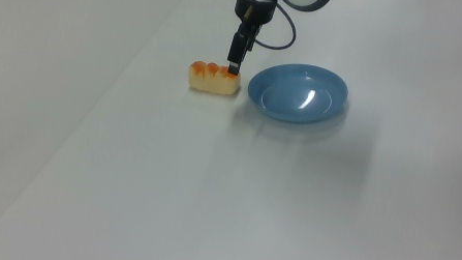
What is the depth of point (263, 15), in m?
1.16
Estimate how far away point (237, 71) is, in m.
1.24
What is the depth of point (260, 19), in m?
1.17
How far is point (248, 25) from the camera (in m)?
1.18
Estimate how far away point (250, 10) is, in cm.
115.5
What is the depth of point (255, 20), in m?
1.17
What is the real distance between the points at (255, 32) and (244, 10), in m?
0.06
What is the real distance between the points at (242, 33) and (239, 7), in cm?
4.8
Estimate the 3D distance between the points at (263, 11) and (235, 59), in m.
0.10
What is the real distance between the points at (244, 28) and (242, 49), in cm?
4.2
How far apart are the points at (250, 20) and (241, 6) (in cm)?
3.0
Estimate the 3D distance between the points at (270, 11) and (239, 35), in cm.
7.2
